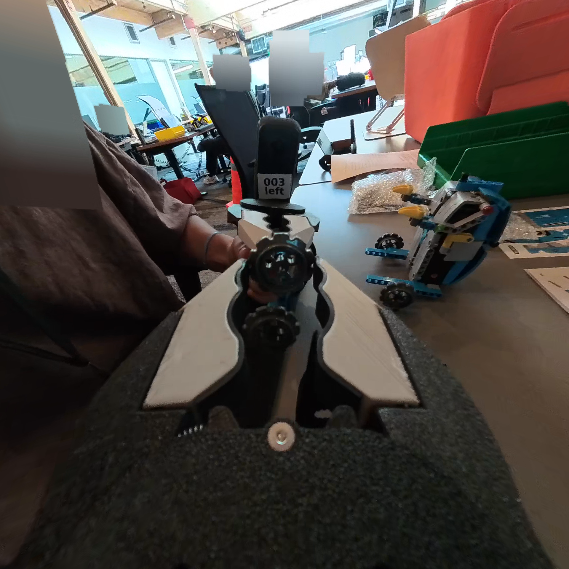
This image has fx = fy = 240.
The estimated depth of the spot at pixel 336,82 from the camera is 243.8 centimetres.
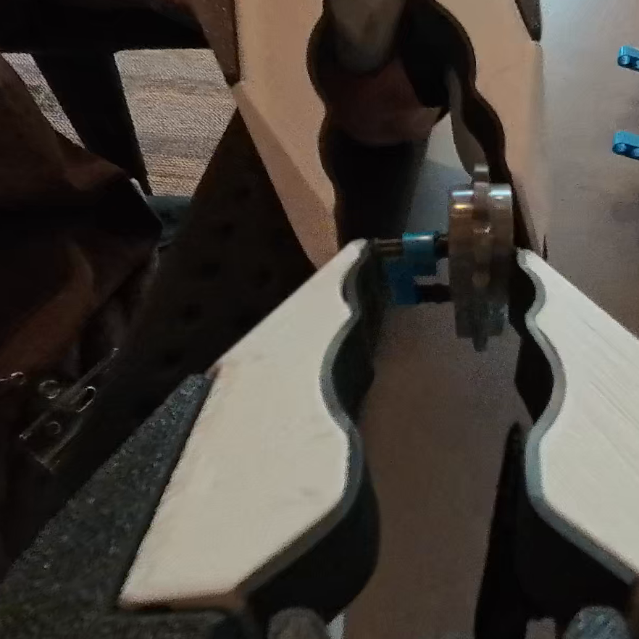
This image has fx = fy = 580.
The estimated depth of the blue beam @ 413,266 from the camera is 14.7 centimetres.
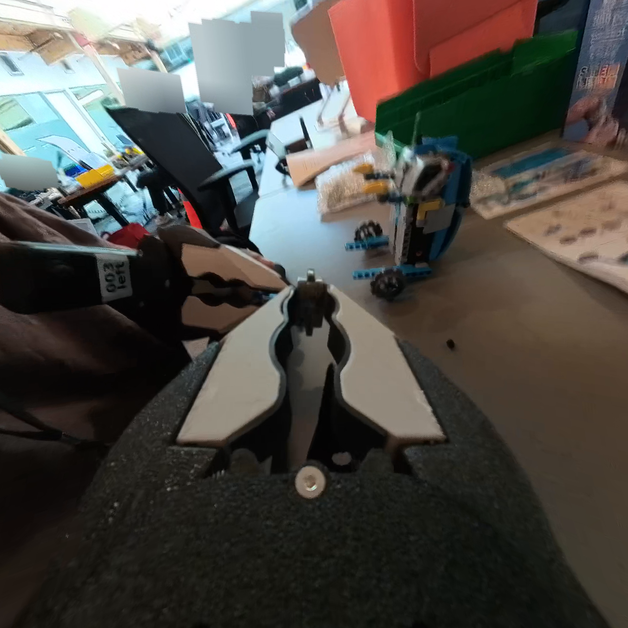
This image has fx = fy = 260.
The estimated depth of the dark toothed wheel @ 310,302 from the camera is 14.4 centimetres.
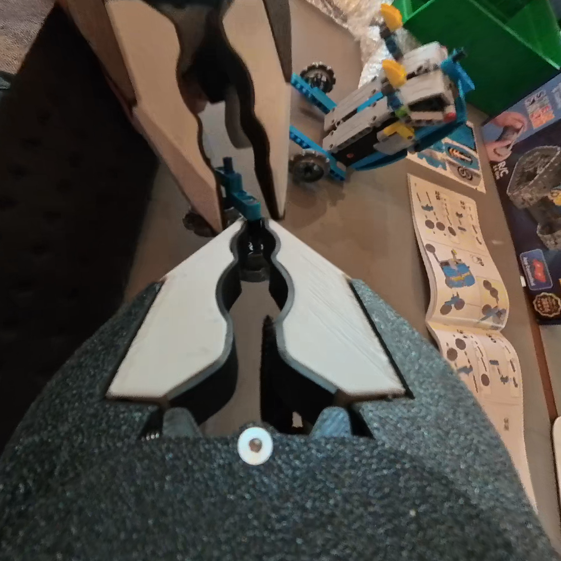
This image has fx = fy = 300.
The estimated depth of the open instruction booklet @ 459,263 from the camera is 36.8 centimetres.
